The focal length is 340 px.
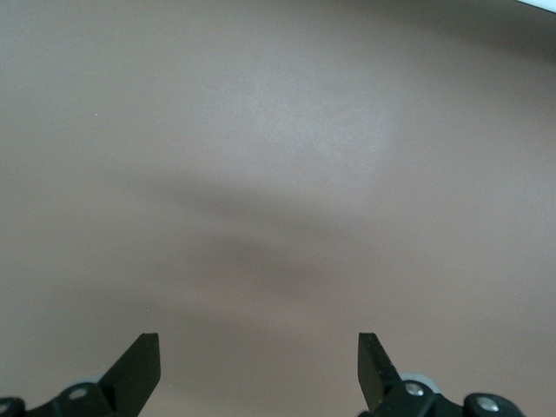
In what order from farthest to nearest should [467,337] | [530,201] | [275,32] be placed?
[467,337] > [530,201] > [275,32]

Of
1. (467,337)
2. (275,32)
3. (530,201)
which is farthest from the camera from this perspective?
(467,337)

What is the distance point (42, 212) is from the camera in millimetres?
470

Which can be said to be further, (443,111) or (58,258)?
(58,258)

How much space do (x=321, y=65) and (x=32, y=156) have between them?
40.8 cm

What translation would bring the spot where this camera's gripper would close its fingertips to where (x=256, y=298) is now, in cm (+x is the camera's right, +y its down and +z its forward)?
(-2.4, 6.3, 32.5)

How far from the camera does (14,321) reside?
1.634ft

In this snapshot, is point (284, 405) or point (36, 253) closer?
point (36, 253)

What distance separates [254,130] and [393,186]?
0.204 metres

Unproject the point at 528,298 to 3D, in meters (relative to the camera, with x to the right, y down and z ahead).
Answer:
(0.361, 0.125, 0.486)

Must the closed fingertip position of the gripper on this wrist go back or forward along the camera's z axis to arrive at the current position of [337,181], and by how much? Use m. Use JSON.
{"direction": "forward", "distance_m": 0.295}

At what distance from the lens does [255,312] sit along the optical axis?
492 mm

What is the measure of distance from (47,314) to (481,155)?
2.169 feet

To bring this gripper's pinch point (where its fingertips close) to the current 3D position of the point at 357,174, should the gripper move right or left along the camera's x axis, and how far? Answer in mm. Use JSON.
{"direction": "right", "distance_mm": 114}

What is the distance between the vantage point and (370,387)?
0.421ft

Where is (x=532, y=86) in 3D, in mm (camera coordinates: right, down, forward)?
(328, -164, 435)

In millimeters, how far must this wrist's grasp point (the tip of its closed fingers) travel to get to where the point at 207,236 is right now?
325

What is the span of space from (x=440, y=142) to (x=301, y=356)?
36.4 cm

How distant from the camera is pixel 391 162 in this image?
454mm

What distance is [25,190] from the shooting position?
46.4 cm

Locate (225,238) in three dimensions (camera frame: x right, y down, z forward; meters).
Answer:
(-0.078, 0.037, 0.474)

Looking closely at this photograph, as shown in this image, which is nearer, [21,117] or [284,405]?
[21,117]

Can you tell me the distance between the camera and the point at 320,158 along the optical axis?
0.454m

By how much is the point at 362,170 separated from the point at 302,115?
10.9 cm

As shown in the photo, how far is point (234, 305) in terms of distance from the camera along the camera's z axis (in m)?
0.491

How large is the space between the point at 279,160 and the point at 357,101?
0.128 metres

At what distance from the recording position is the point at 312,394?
0.514 m
